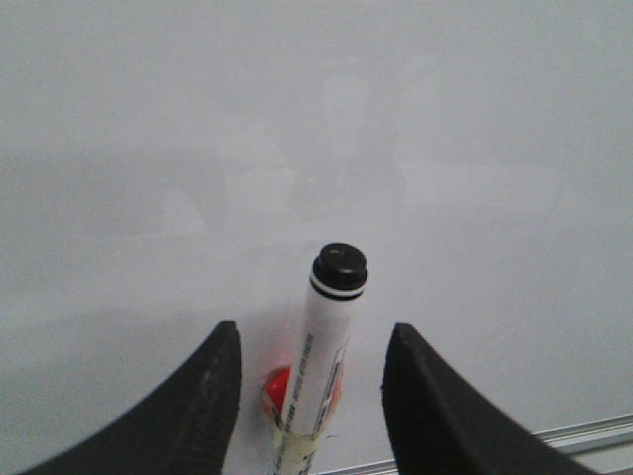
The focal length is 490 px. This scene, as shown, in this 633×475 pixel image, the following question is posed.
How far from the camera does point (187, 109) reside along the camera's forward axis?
11.6cm

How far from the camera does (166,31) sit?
4.18 inches

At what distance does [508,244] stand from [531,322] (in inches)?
1.91

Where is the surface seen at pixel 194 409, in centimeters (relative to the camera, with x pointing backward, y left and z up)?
(-7.6, 1.9, -3.0)

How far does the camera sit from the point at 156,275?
0.142m

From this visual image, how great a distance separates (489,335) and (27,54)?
0.583 ft

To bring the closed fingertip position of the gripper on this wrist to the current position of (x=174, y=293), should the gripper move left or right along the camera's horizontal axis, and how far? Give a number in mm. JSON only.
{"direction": "left", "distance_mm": 43}

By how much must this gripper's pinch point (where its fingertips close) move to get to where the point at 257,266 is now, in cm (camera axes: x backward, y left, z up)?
(-3.3, 1.8, 1.8)

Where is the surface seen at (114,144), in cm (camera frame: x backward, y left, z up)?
(-11.8, 4.9, 1.7)

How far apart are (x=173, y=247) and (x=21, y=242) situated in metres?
0.038

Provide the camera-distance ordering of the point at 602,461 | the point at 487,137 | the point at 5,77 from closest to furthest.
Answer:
the point at 5,77, the point at 487,137, the point at 602,461

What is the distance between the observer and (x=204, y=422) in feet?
0.251

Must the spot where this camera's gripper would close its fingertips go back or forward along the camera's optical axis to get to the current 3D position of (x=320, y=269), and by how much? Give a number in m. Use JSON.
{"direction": "forward", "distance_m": 0.024}

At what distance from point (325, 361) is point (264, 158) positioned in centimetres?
7.1

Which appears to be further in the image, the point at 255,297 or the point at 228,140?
the point at 255,297

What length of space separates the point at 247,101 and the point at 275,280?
60 millimetres

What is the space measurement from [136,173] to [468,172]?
0.304 feet

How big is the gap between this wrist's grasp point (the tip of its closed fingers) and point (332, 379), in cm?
5.3

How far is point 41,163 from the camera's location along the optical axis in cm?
11.7

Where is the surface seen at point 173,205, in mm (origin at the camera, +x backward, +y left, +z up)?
(-130, 38, 3)

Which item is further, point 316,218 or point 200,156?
point 316,218

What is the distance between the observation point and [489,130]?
0.139 metres

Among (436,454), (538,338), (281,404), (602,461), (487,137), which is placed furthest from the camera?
(602,461)

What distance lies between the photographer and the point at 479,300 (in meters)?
0.181

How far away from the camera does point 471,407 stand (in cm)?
8.0

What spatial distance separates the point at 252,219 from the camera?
13.8cm

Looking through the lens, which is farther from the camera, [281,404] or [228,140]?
[281,404]
